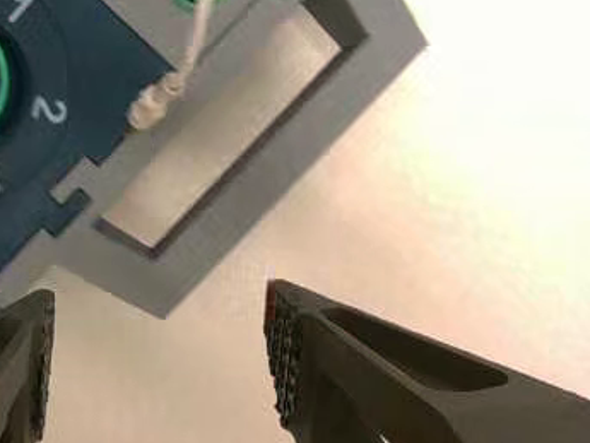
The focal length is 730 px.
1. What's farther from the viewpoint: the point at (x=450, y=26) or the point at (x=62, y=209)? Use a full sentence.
Between the point at (x=62, y=209) and the point at (x=450, y=26), the one that lies farther from the camera is the point at (x=450, y=26).
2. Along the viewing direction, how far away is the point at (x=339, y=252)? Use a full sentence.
From where the picture was taken, the point at (x=339, y=252) is about 32.5 cm away.
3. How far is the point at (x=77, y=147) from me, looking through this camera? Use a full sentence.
The depth at the point at (x=77, y=147) is 21.0 cm.
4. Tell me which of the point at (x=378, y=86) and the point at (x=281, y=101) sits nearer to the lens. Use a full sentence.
Checking the point at (x=378, y=86) against the point at (x=281, y=101), the one with less depth is the point at (x=378, y=86).
